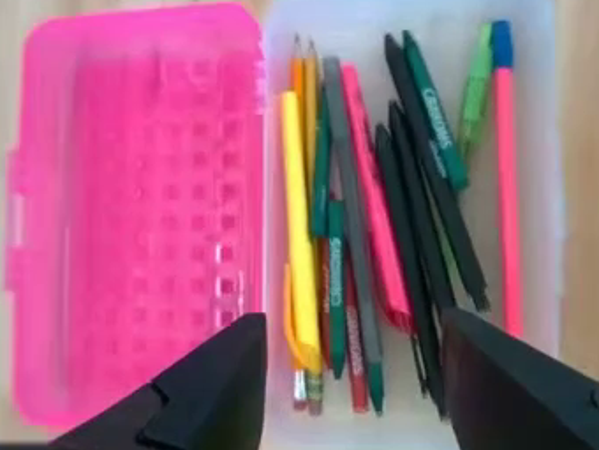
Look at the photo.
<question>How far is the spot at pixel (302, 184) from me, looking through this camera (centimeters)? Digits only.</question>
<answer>28.2</answer>
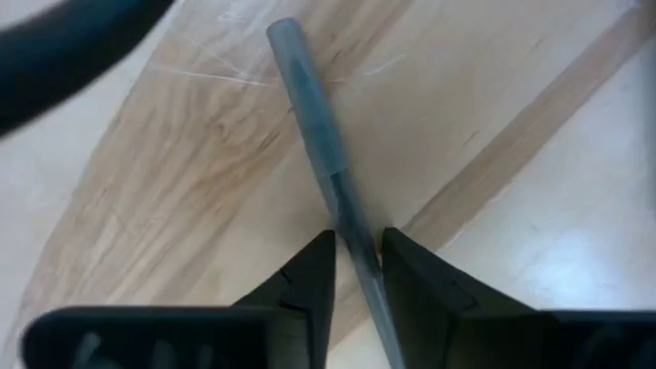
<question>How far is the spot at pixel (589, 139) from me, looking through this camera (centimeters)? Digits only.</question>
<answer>8.0</answer>
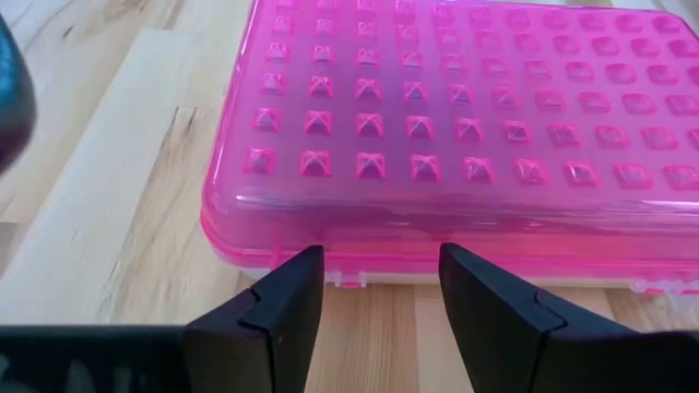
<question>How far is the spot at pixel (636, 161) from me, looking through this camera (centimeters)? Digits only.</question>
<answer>11.6</answer>
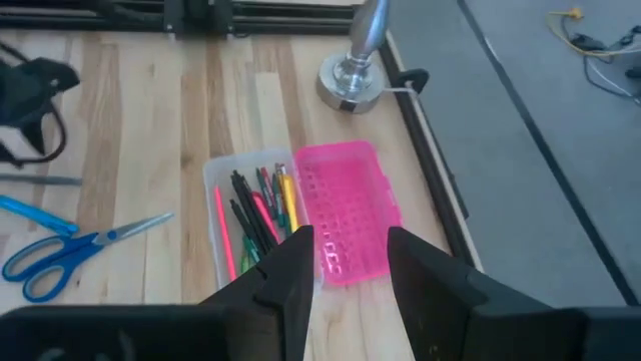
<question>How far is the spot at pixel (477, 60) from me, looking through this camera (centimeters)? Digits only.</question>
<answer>209.2</answer>
